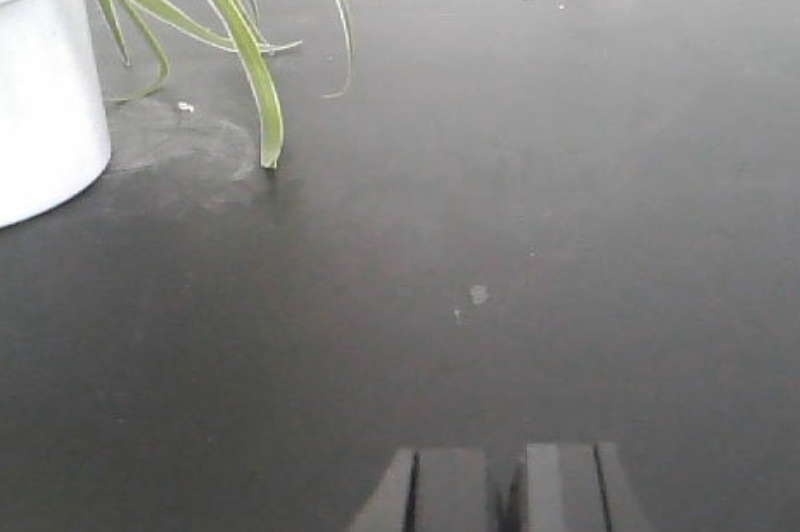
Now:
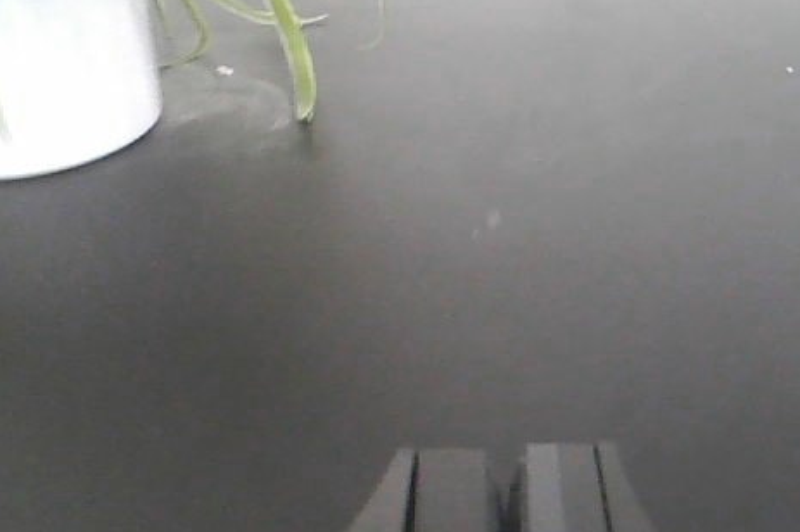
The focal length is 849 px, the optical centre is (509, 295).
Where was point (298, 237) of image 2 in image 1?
[256, 314]
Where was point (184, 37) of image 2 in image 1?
[142, 66]
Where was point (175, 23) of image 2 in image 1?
[135, 50]
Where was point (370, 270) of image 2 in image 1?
[338, 357]
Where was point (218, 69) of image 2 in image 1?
[179, 105]
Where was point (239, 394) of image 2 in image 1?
[175, 528]
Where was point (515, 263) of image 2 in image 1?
[506, 348]
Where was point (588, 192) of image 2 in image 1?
[588, 256]
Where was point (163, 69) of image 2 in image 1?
[115, 107]
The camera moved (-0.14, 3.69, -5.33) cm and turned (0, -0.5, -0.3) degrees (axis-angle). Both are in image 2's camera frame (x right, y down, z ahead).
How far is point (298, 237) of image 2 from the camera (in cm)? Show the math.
Same point in image 1: (256, 314)
Lens distortion: small
Corrected for the turn = (256, 314) rotated by (0, 0.5, 0.3) degrees = (264, 313)
Parallax in y = 313 - 237 = 76 px
Pixels from centre = 313 - 295 = 18 px
Depth = (focal length × move down - pixels from centre × move ahead) / parallax = (849 × 3.69 - 18 × (-5.33)) / 76 = (3132.81 - (-95.94)) / 76 = 3228.75 / 76 = 42.5 cm
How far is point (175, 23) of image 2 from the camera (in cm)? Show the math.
Same point in image 1: (135, 50)
Lens distortion: small
Corrected for the turn = (135, 50) rotated by (0, 0.5, 0.3) degrees = (145, 49)
Parallax in x = 145 - 175 = -30 px
Pixels from centre = 145 - 509 = -364 px
Depth = (focal length × move right - pixels from centre × move ahead) / parallax = (849 × (-0.14) - (-364) × (-5.33)) / (-30) = (-118.86 - 1940.12) / (-30) = -2058.98 / (-30) = 68.6 cm
